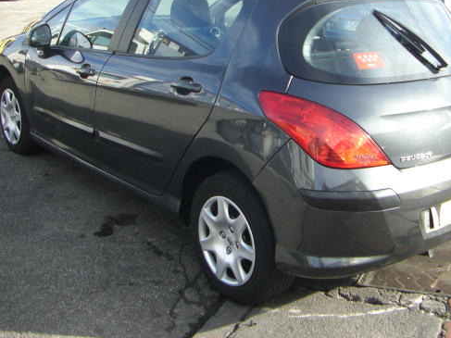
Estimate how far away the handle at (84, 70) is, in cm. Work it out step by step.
Endpoints: (76, 71), (95, 71)
Physical size ≈ 11.5 cm
Apparent size = 95 − 76 = 19 px
Focal length ≈ 650 px
Depth = focal length × physical size ÷ apparent size = 650 × 11.5 ÷ 19 = 393.4 cm
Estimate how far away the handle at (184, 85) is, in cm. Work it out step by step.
Endpoints: (172, 88), (200, 83)
Physical size ≈ 13.4 cm
Apparent size = √((200 − 172)² + (88 − 83)²) = 28 px
Depth = focal length × physical size ÷ apparent size = 650 × 13.4 ÷ 28 = 311.1 cm
